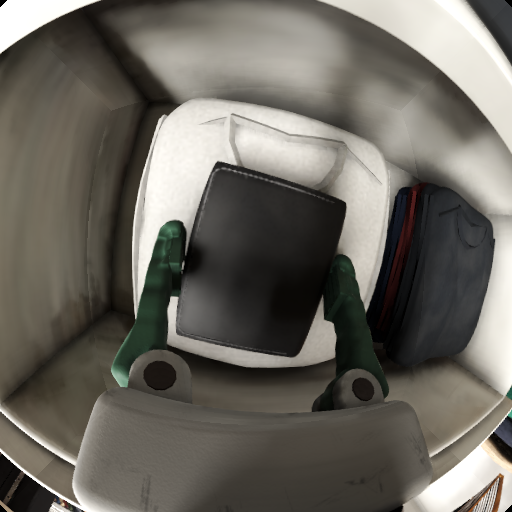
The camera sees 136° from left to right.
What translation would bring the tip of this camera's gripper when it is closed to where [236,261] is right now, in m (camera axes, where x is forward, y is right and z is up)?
(-0.015, -0.013, -0.003)

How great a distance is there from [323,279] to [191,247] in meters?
0.081

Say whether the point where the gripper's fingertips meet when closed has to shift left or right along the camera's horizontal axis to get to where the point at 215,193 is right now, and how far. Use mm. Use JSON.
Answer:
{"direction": "left", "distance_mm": 24}

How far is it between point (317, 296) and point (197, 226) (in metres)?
0.084

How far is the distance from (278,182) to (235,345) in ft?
0.337

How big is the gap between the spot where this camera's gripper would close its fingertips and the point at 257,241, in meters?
0.017

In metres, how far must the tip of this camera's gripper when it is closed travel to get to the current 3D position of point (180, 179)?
0.083

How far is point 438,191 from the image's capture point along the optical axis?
0.575 feet

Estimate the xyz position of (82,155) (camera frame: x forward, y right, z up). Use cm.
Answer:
(12.8, -14.9, 8.6)

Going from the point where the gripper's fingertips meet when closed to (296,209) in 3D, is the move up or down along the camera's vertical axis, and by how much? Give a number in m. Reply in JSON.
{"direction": "up", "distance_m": 0.027}

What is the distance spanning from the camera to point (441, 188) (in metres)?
0.176

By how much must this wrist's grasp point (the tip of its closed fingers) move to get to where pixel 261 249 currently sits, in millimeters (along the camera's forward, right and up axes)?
(-14, 1, 4)

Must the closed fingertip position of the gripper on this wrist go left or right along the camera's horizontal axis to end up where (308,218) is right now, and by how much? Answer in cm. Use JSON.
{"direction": "right", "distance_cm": 2.9}

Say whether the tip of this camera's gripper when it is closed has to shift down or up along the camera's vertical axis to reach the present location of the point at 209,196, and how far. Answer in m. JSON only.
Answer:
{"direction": "up", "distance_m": 0.034}

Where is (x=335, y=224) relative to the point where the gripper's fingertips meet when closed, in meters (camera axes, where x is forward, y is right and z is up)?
(-0.012, 0.047, 0.020)

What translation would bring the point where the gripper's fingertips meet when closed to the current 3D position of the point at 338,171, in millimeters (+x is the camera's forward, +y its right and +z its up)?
(21, 65, 69)

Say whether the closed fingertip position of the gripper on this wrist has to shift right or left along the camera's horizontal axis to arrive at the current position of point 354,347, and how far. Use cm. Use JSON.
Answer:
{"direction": "right", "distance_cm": 3.9}

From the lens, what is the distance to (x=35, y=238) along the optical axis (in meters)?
0.097

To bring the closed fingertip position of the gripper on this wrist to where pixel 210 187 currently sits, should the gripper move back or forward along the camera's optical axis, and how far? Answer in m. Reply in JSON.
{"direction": "back", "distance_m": 0.022}

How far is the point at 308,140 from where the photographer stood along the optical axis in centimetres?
15.1
